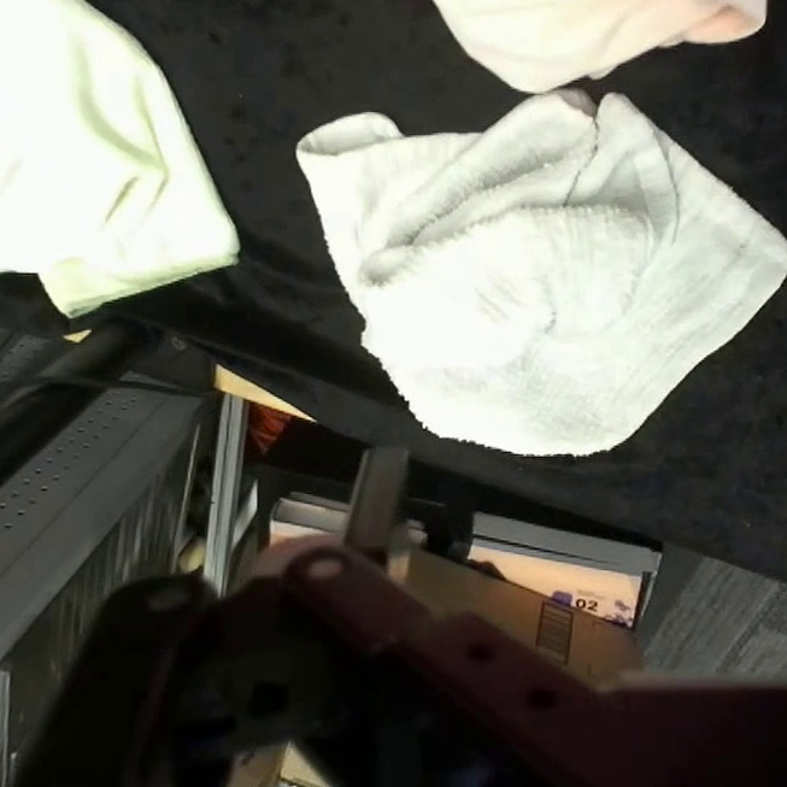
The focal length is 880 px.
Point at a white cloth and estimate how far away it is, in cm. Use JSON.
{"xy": [553, 258], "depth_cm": 37.9}
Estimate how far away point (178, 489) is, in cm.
156.3
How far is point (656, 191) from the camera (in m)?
0.403
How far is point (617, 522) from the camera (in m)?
0.524
